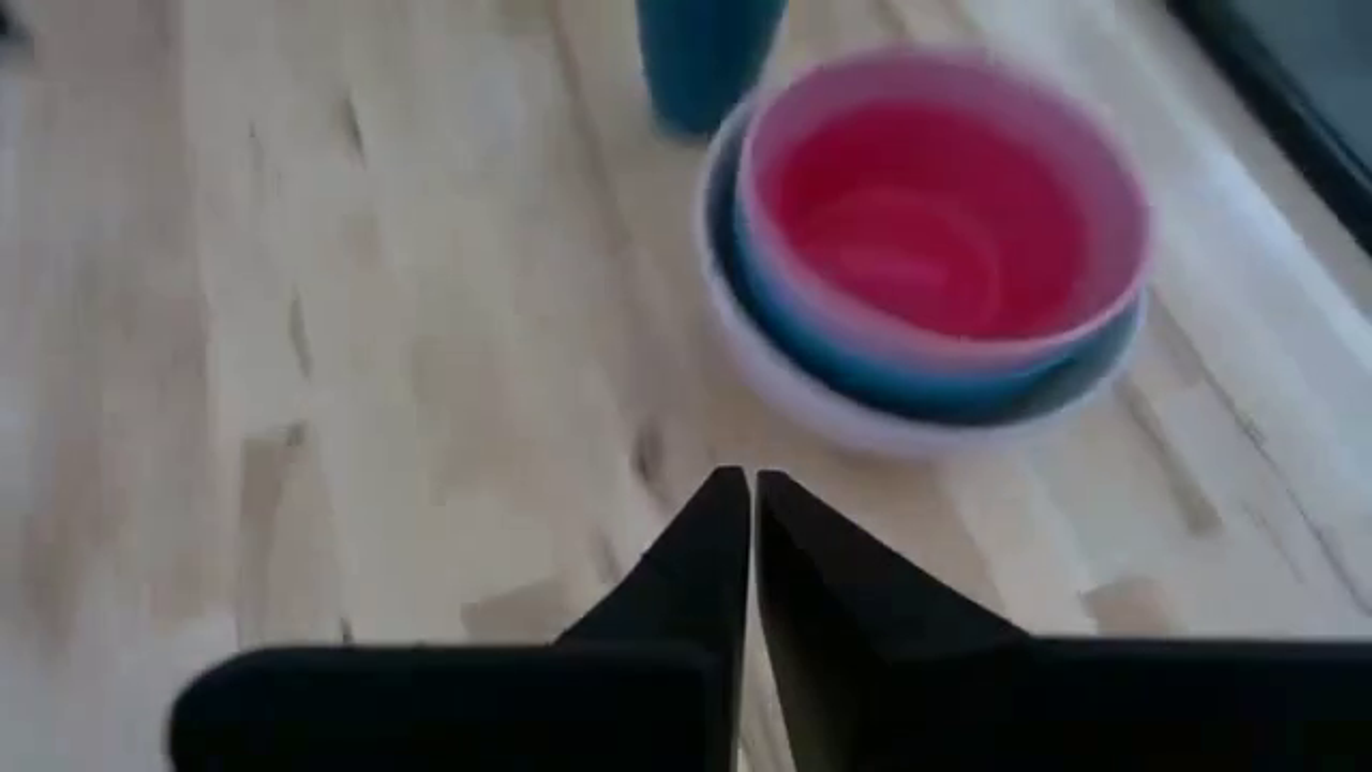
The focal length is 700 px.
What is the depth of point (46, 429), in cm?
30.6
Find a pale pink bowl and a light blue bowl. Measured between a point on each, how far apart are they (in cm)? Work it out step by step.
Pale pink bowl: at (950, 82), depth ≈ 29.0 cm
Light blue bowl: at (959, 395), depth ≈ 24.3 cm
Offset across the image ≈ 13.1 cm
Depth offset = 29.0 − 24.3 = 4.7 cm
Straight-line distance = √(offset across the image² + depth offset²) = √(13.1² + 4.7²) = 13.9 cm
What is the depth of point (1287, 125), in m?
0.43
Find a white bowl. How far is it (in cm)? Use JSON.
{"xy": [880, 432], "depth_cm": 25.2}
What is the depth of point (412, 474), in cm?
31.2
